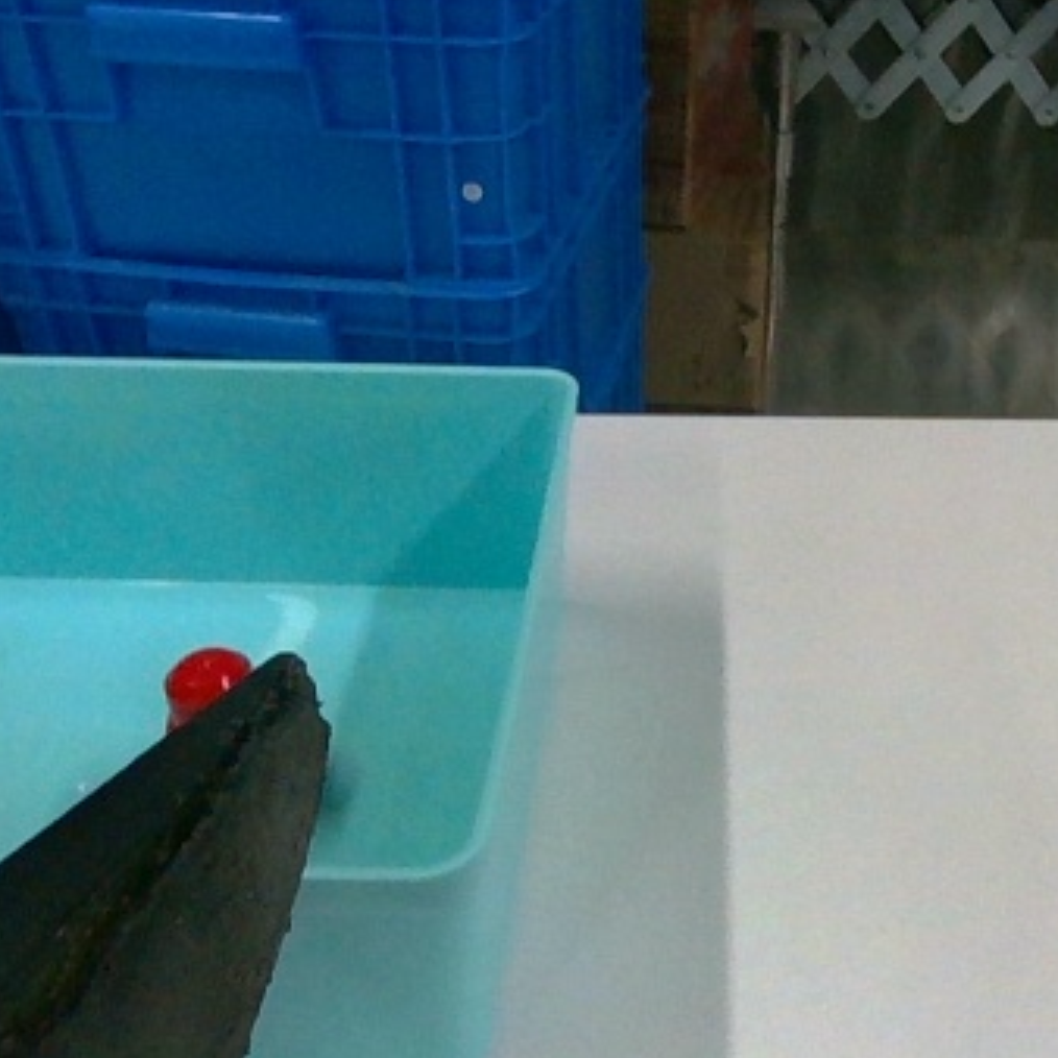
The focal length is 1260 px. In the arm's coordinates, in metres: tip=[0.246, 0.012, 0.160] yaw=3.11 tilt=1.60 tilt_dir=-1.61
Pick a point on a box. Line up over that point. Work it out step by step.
Box: pixel (408, 915)
Going straight down, the gripper lands: below the image
Gap right in the image: about -0.075 m
Gap up in the image: about 0.116 m
Image right, in the arm's axes = (cos(yaw), sin(yaw)) = (cos(3.11), sin(3.11)) = (-1.000, 0.032)
Image up, in the arm's axes = (-sin(yaw), cos(yaw)) = (-0.032, -1.000)
Move = gap right * image right + gap up * image up = -0.075 * (-1.000, 0.032) + 0.116 * (-0.032, -1.000) = (0.071, -0.118) m
Goal = tip + move = (0.246, 0.012) + (0.071, -0.118) = (0.317, -0.106) m
Length of the move = sqrt(0.071^2 + (-0.118)^2) = 0.138 m
Already lined up (within 0.02 m)? 0.138 >= 0.02, so no
